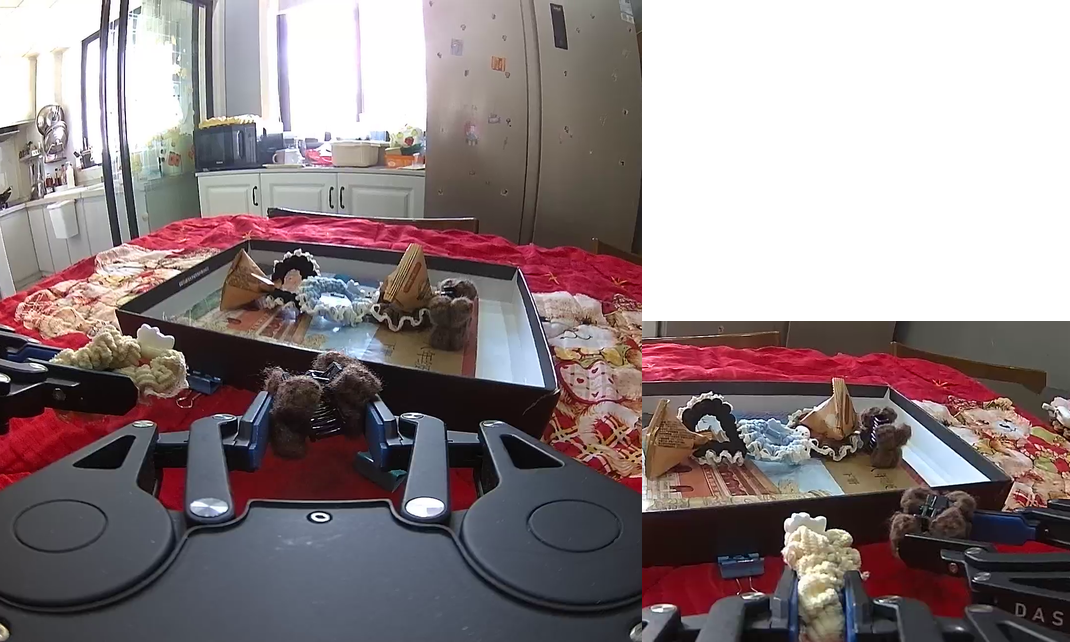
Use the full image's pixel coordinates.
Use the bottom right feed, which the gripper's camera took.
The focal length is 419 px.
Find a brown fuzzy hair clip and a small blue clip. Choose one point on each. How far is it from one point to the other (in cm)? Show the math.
Brown fuzzy hair clip: pixel (932, 512), depth ~ 23.3 cm
Small blue clip: pixel (741, 565), depth ~ 24.3 cm
Gap in the image plane ~ 11.6 cm
Depth gap = 24.3 - 23.3 = 1.0 cm
Distance = sqrt(gap in the image plane**2 + depth gap**2) = sqrt(11.6**2 + 1.0**2) = 11.6 cm
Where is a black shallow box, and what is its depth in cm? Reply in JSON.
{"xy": [736, 523], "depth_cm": 23.7}
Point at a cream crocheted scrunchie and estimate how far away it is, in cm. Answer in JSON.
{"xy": [822, 570], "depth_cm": 13.8}
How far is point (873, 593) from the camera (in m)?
0.25
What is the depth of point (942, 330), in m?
1.49
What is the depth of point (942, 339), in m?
1.50
